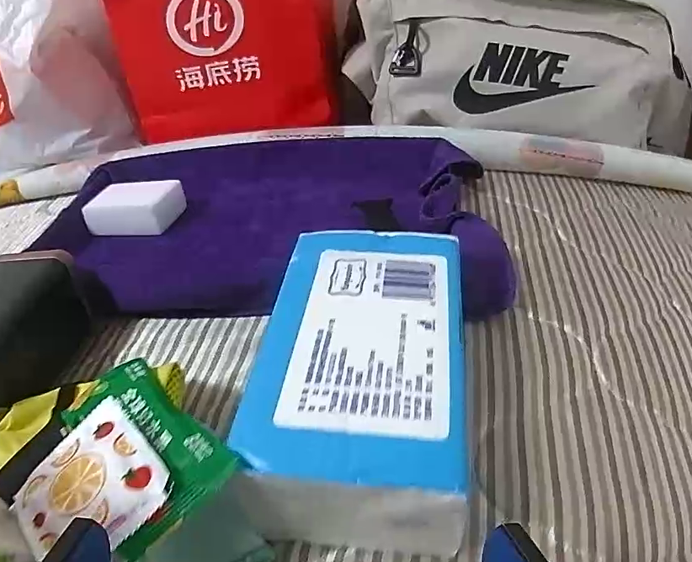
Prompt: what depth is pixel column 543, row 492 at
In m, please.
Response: Approximately 0.213 m.

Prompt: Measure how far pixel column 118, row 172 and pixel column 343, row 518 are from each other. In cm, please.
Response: Approximately 43.1 cm.

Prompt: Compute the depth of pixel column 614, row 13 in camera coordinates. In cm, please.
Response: Approximately 43.6 cm.

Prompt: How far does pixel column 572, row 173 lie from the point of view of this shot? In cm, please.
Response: Approximately 46.2 cm.

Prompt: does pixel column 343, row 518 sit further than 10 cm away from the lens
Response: Yes.

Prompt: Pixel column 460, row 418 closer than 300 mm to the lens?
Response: Yes.

